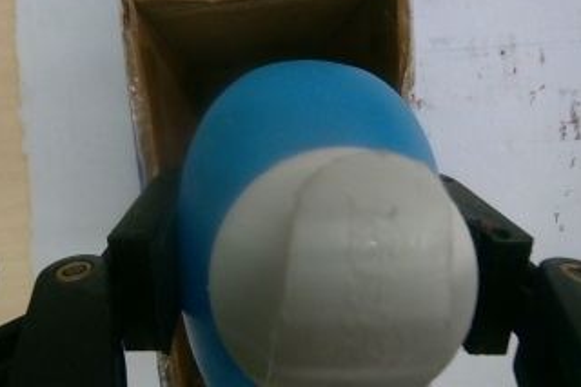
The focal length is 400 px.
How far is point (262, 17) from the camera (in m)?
0.168
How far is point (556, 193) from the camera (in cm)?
31.1
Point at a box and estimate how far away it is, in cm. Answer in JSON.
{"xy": [227, 11], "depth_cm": 15.5}
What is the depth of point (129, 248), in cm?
7.1
